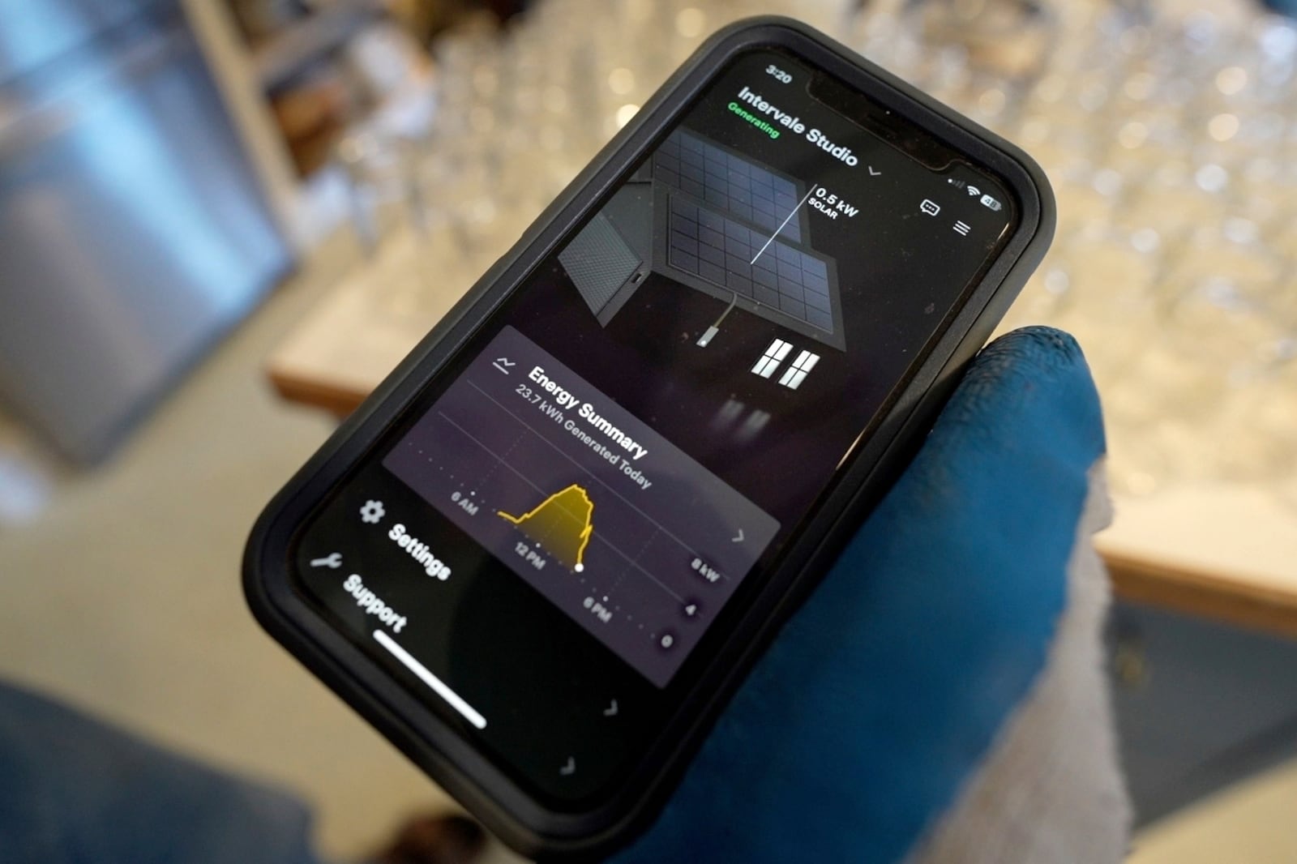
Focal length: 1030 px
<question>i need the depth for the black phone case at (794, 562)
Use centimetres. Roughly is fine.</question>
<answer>16cm</answer>
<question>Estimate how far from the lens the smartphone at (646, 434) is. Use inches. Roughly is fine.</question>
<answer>7in</answer>
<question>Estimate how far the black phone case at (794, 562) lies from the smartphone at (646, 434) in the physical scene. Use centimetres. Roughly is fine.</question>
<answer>3cm</answer>
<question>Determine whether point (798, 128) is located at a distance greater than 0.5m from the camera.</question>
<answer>no</answer>
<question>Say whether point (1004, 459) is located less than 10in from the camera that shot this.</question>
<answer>yes</answer>
